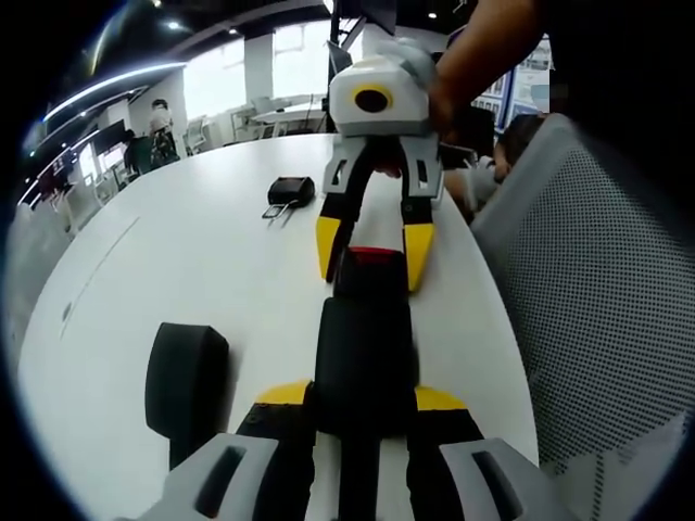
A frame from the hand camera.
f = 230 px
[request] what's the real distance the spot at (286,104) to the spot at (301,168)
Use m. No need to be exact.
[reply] 4.61 metres
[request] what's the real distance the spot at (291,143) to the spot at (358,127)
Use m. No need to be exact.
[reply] 0.46 metres
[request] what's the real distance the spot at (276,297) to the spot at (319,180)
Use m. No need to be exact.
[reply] 0.22 metres
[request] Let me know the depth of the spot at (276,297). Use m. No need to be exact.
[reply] 0.17 metres
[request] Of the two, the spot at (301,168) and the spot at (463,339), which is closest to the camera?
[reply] the spot at (463,339)
